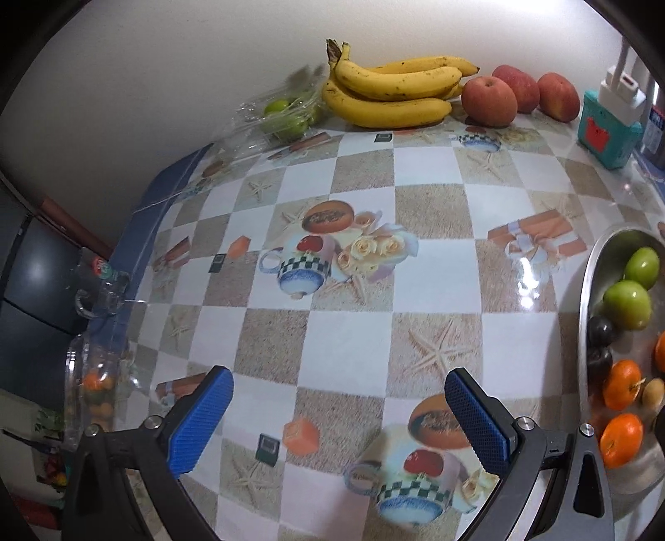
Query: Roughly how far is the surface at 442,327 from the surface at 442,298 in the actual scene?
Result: approx. 2.2 centimetres
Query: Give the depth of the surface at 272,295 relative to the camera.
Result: approx. 22.6 centimetres
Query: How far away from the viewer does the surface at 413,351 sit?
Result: approx. 16.9 centimetres
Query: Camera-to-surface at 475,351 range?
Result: approx. 15.4 centimetres
